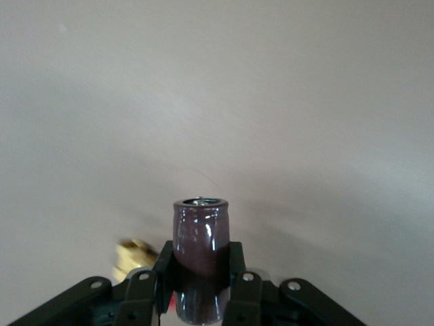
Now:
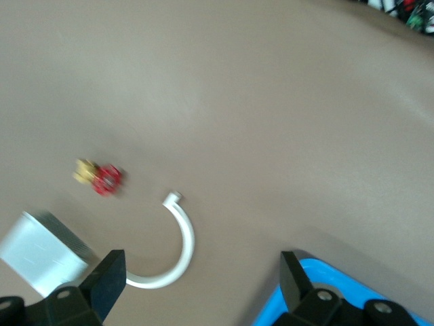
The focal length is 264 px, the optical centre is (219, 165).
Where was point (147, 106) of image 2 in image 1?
[229, 134]
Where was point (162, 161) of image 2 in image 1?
[266, 231]
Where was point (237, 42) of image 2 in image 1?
out of view
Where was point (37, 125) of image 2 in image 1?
[41, 184]
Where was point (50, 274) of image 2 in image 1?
out of view
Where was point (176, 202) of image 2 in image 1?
hidden
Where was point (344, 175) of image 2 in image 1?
out of view
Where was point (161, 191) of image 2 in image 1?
hidden
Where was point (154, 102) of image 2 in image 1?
[241, 126]
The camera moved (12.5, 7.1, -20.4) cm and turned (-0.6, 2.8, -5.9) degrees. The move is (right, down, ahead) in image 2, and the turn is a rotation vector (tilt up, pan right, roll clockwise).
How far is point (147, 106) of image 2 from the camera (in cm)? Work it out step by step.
In image 1: (229, 134)
Lens distortion: small
Without the rotation = (229, 134) rotated by (0.6, -2.8, 5.9) degrees = (219, 132)
Shift in x = 219 − 147 = 72 px
Pixels from centre = 219 − 219 = 0 px
Depth = (focal length × move right − pixels from centre × move ahead) / shift = (264 × 12.5 − 0 × (-20.4)) / 72 = (3300 − 0) / 72 = 3300 / 72 = 45.8 cm
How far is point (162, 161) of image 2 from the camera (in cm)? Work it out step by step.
In image 1: (266, 231)
Lens distortion: small
Without the rotation = (266, 231) rotated by (0.6, -2.8, 5.9) degrees = (246, 231)
Shift in x = 246 − 162 = 84 px
Pixels from centre = 246 − 219 = 27 px
Depth = (focal length × move right − pixels from centre × move ahead) / shift = (264 × 12.5 − 27 × (-20.4)) / 84 = (3300 − (-550.8)) / 84 = 3850.8 / 84 = 45.8 cm
